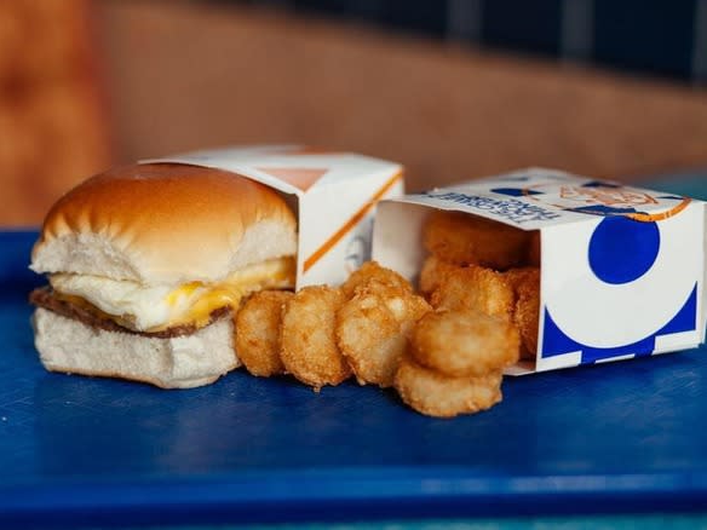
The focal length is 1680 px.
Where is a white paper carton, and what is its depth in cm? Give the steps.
Pixel: (581, 260)
Opposite edges: (383, 202), (702, 297)
Apparent size = √((702 − 383)² + (297 − 202)²) = 333 px
Physical size ≈ 8.4 cm
Depth = focal length × physical size ÷ apparent size = 1680 × 8.4 ÷ 333 = 42.4 cm
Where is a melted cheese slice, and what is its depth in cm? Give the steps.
Pixel: (170, 297)
Opposite edges: (56, 294), (293, 284)
Apparent size = √((293 − 56)² + (294 − 284)²) = 237 px
Physical size ≈ 6.1 cm
Depth = focal length × physical size ÷ apparent size = 1680 × 6.1 ÷ 237 = 43.2 cm
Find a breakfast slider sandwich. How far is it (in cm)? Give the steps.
Pixel: (156, 272)
Opposite edges: (35, 330), (287, 207)
Apparent size = √((287 − 35)² + (330 − 207)²) = 280 px
Physical size ≈ 7.2 cm
Depth = focal length × physical size ÷ apparent size = 1680 × 7.2 ÷ 280 = 43.2 cm
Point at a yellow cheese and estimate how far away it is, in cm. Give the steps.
Pixel: (203, 297)
Opposite edges: (58, 297), (293, 275)
Apparent size = √((293 − 58)² + (297 − 275)²) = 236 px
Physical size ≈ 6.1 cm
Depth = focal length × physical size ÷ apparent size = 1680 × 6.1 ÷ 236 = 43.4 cm
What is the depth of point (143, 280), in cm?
42.0
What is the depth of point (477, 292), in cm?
42.4
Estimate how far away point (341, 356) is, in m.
0.422
